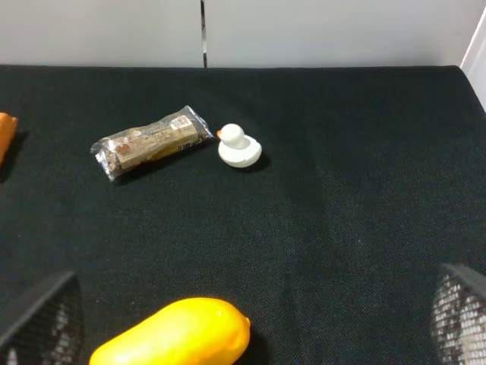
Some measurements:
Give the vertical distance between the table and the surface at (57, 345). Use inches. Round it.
11

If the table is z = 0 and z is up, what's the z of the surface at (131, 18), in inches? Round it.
2

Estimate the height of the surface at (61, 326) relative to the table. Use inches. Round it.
11

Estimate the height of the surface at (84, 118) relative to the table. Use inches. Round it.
0

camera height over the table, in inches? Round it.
15

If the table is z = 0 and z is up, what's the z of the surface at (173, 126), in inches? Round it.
1

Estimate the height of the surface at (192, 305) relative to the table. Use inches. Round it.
2

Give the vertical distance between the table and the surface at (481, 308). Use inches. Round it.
12

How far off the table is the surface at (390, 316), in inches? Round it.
0

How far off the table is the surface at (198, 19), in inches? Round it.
2

